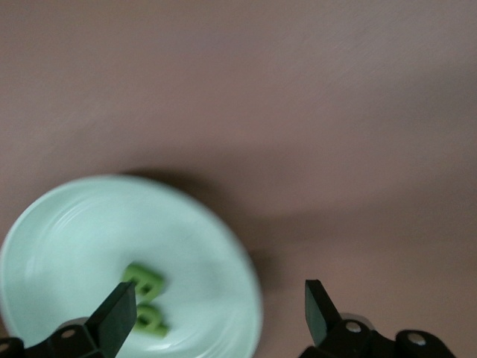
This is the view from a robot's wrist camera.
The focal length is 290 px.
Q1. Estimate the straight-line distance from the gripper tips to the green plate near (89,224). Give it in cm. Say it as you would aloud.
A1. Twelve centimetres

